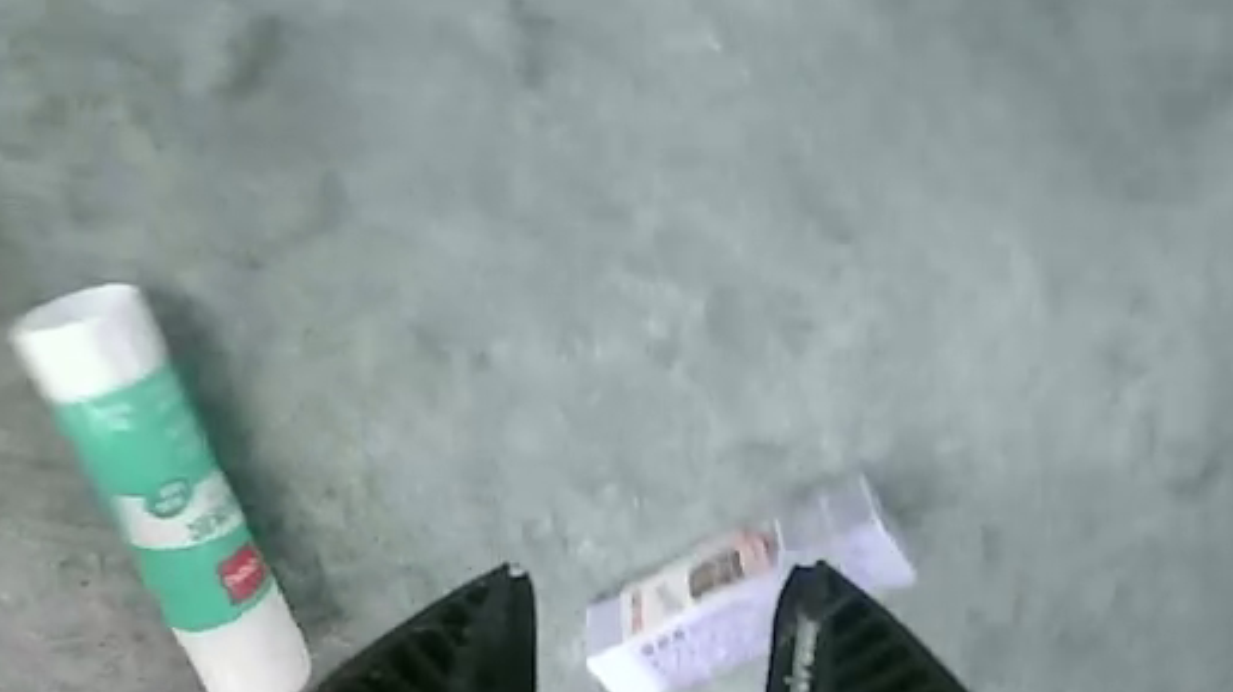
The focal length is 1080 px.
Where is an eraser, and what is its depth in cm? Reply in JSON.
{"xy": [745, 590], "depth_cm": 19.2}
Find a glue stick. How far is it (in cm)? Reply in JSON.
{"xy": [156, 499], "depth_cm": 18.1}
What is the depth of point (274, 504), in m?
0.198
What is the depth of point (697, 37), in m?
0.155
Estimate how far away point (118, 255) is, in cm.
17.3
